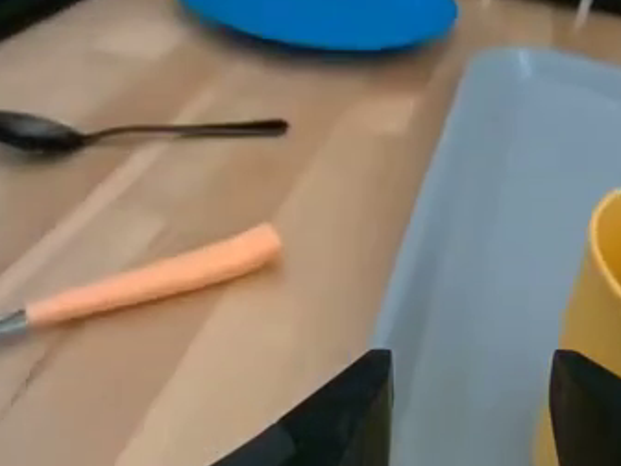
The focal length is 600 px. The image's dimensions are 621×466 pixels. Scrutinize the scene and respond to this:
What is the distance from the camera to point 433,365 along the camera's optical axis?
0.251 metres

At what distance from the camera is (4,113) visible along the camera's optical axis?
0.354m

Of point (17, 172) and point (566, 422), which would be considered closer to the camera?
point (566, 422)

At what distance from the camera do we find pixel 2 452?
0.218 metres

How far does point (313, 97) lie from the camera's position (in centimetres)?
43.4

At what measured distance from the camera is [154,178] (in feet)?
1.135

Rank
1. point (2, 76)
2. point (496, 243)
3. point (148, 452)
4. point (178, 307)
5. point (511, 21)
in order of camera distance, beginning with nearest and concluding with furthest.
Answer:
point (148, 452)
point (178, 307)
point (496, 243)
point (2, 76)
point (511, 21)

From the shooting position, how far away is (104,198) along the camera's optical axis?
32.9cm

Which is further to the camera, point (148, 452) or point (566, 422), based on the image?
point (148, 452)

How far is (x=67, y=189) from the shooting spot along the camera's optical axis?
1.099 feet

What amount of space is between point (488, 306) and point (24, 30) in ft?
1.310

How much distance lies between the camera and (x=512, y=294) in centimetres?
28.6

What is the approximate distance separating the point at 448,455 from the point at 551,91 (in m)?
0.346

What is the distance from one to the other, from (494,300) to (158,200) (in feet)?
0.591

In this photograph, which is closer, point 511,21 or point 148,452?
point 148,452

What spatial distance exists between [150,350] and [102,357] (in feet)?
0.058

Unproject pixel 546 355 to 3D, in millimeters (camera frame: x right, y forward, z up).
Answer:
(106, 255, -55)

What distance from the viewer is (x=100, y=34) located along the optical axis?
489 mm

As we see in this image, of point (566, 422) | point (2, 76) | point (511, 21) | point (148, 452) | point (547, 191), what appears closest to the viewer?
point (566, 422)

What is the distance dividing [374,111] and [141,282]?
0.722ft

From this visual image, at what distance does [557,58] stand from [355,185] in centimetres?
23.9

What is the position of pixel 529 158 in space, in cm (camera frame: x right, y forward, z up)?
(14.6, 38.6, 5.1)

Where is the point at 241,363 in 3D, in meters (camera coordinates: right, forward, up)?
(-0.027, 0.248, -0.053)
